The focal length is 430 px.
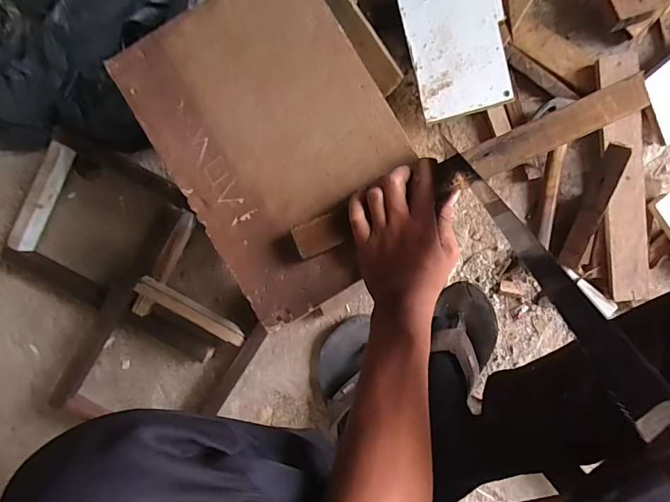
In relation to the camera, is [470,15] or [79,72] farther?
[79,72]

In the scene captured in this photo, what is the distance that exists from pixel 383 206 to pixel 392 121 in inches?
3.96

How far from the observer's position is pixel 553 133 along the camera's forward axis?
388mm

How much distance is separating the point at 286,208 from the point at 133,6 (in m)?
0.433

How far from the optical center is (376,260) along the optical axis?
1.302ft

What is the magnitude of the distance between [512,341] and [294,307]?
39.8 centimetres

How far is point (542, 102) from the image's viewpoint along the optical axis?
1.997 ft

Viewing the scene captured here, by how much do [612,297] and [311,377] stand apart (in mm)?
478

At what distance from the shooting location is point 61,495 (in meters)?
0.229

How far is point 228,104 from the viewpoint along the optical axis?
1.481ft

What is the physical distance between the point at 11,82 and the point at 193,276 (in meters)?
0.336

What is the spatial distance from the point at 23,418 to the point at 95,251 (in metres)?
0.304

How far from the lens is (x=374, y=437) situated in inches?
11.35

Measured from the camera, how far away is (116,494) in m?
0.227

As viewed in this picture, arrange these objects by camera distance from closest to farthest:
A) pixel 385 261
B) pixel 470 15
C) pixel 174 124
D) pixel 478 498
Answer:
pixel 385 261 → pixel 174 124 → pixel 470 15 → pixel 478 498

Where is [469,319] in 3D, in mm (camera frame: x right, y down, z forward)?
(205, 103, 621)

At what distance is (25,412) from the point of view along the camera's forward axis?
0.727 m

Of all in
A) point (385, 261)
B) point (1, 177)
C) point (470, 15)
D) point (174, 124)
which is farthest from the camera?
point (1, 177)

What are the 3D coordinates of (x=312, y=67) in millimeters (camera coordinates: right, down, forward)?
(-20, -182, 441)

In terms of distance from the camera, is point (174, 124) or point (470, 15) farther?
point (470, 15)

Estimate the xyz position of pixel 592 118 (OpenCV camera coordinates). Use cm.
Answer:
(24.5, -12.5, 38.8)

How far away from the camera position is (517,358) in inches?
25.45

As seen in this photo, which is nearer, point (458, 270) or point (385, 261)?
point (385, 261)
